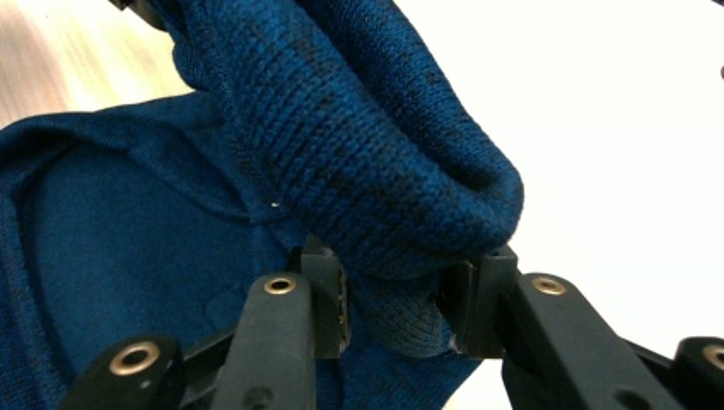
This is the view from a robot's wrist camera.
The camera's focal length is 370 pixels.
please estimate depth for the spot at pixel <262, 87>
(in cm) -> Approx. 6.5 cm.
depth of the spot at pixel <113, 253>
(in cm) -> Approx. 17.2 cm.
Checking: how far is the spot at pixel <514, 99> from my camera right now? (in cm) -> Approx. 24.9 cm.
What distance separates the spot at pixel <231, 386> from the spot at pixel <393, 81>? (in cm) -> Approx. 6.6 cm.
